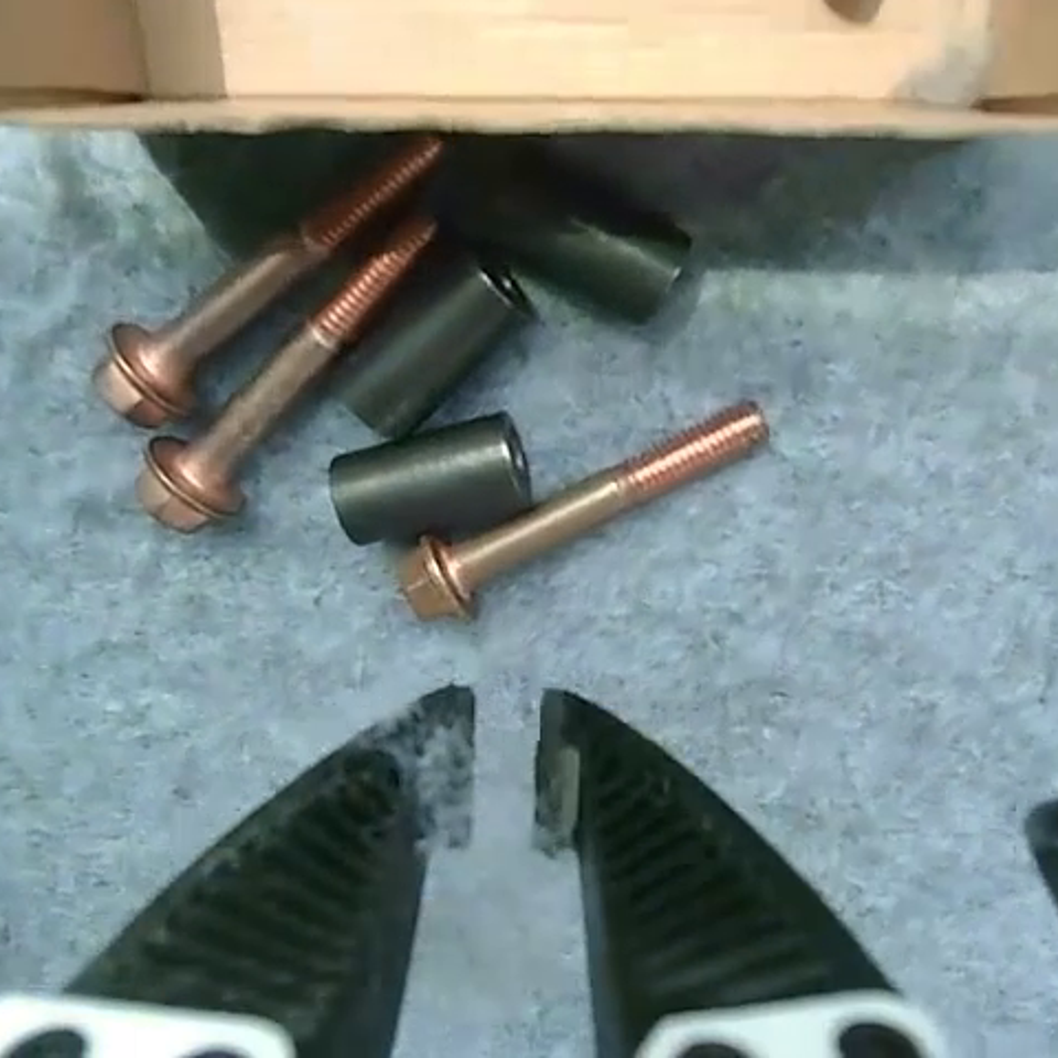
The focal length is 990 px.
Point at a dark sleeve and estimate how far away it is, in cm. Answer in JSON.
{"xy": [433, 479], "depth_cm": 17.7}
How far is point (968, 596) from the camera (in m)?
0.20
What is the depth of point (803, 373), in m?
0.18
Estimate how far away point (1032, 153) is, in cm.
16.9
